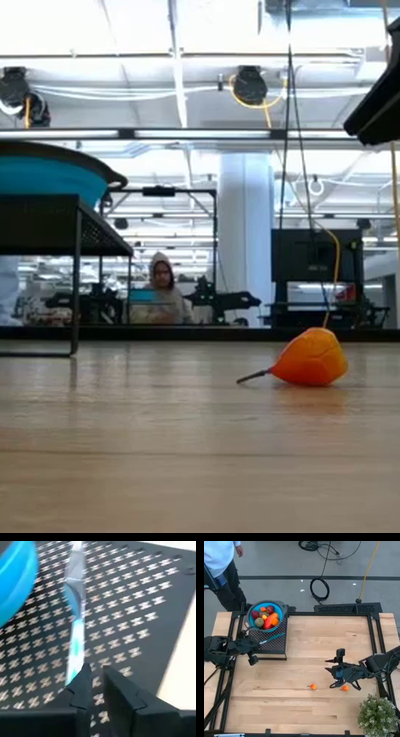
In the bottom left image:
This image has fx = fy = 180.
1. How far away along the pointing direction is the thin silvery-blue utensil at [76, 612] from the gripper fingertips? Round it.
roughly 4 centimeters
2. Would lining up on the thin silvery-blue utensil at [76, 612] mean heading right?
no
